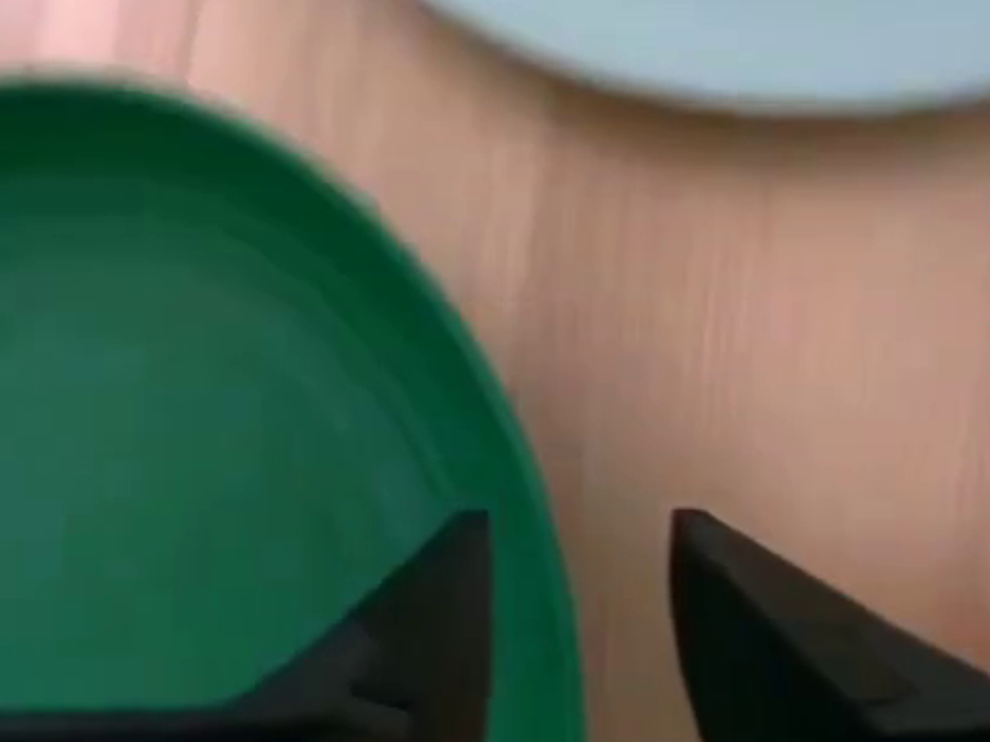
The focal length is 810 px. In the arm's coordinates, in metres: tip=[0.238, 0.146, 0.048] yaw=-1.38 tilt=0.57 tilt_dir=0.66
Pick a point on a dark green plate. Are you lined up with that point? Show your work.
Dark green plate: pixel (80, 431)
Where the gripper would land: (622, 563)
Gap right in the image ≈ -0.109 m
Gap up in the image ≈ 0.026 m
Image right, in the arm's axes = (cos(yaw), sin(yaw)) = (cos(-1.38), sin(-1.38)) = (0.190, -0.982)
Image up, in the arm's axes = (-sin(yaw), cos(yaw)) = (0.982, 0.190)
Move = gap right × image right + gap up × image up = -0.109 × (0.190, -0.982) + 0.026 × (0.982, 0.190) = (0.005, 0.112) m
Goal = tip + move = (0.238, 0.146) + (0.005, 0.112) = (0.243, 0.258) m
Distance to move = √(0.005² + 0.112²) = 0.112 m
Lined up (within 0.02 m)? 0.112 ≥ 0.02, so no
